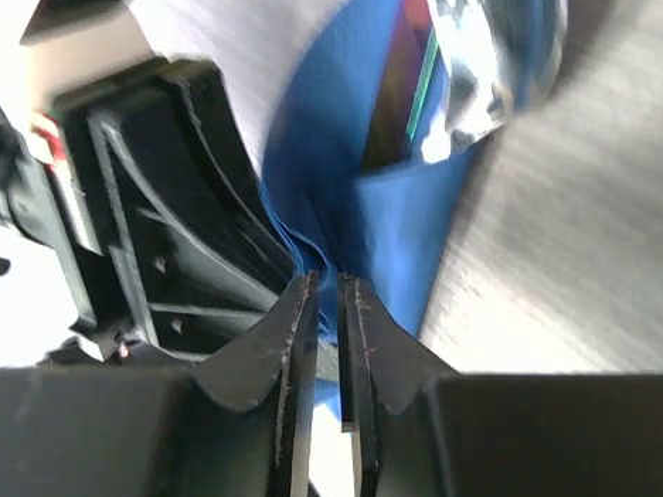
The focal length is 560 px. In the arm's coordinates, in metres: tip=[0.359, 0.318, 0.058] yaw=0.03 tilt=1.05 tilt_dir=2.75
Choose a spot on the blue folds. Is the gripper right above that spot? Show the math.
Blue folds: at (373, 223)
Going straight down, the gripper lands at: (445, 246)
Offset right in the picture ≈ -0.026 m
Offset up in the picture ≈ -0.002 m
Picture right, in the arm's axes = (cos(yaw), sin(yaw)) = (cos(0.03), sin(0.03)) = (1.000, 0.030)
Picture up, in the arm's axes = (-sin(yaw), cos(yaw)) = (-0.030, 1.000)
Move = offset right · picture right + offset up · picture up = -0.026 · (1.000, 0.030) + (-0.002) · (-0.030, 1.000) = (-0.026, -0.003) m
Goal = tip + move = (0.359, 0.318) + (-0.026, -0.003) = (0.333, 0.315) m
Length of the move = √((-0.026)² + (-0.003)²) = 0.026 m
Lined up (within 0.02 m)? 0.026 ≥ 0.02, so no
